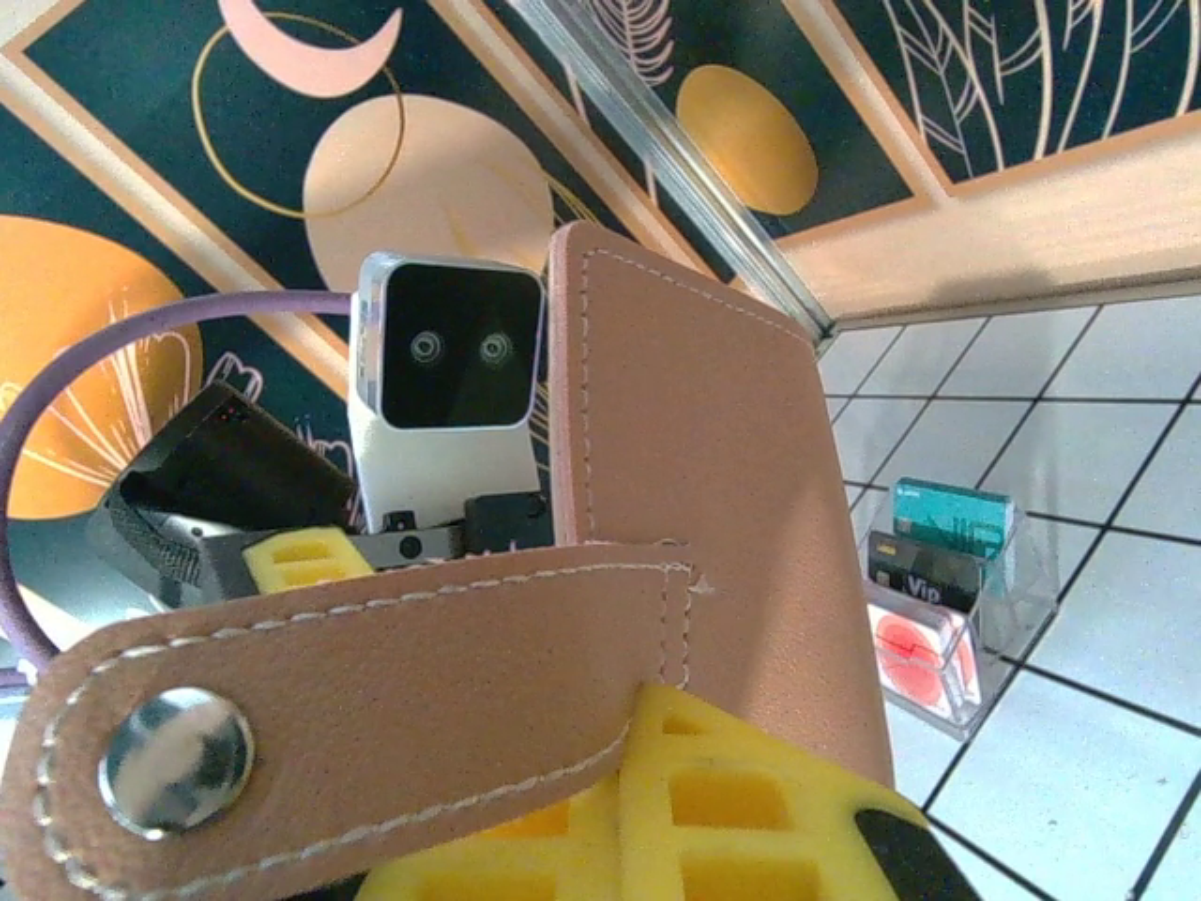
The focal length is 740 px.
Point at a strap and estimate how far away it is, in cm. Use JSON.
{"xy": [426, 704], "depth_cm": 5.8}
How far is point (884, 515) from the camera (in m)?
0.535
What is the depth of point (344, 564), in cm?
13.9
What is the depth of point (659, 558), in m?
0.084
